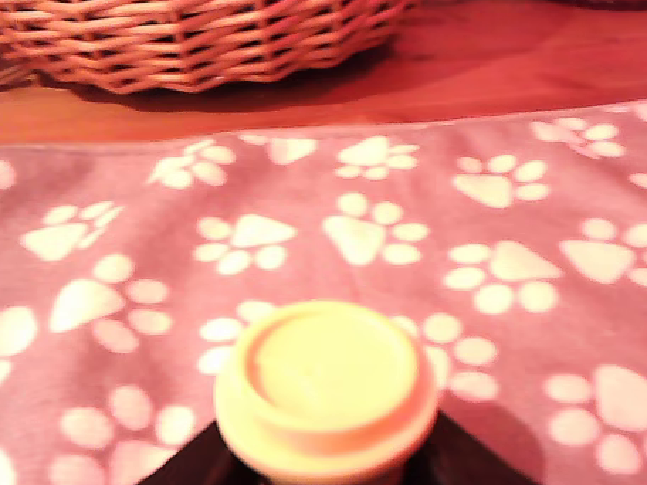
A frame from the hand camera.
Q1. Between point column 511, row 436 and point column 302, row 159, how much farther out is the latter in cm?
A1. Approx. 9.6 centimeters

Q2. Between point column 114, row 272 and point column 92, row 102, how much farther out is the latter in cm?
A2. Approx. 10.8 centimeters

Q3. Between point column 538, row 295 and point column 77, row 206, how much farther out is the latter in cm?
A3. Approx. 3.7 centimeters

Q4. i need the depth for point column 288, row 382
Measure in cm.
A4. Approx. 9.6 centimeters

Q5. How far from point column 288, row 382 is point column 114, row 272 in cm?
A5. Approx. 10.4 centimeters

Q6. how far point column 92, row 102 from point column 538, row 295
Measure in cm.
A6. Approx. 21.4 centimeters

